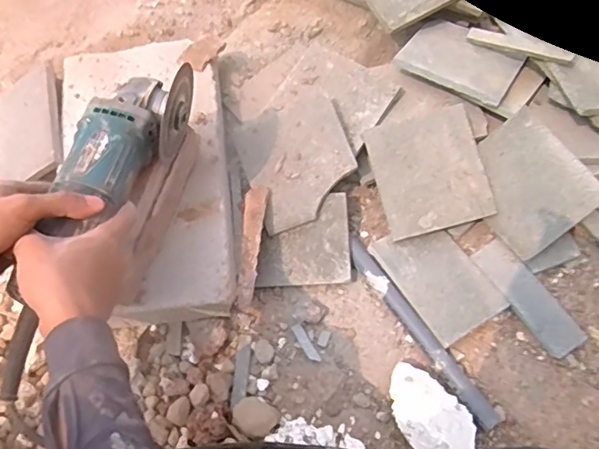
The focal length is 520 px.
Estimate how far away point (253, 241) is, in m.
0.612
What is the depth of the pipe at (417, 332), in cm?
61.5
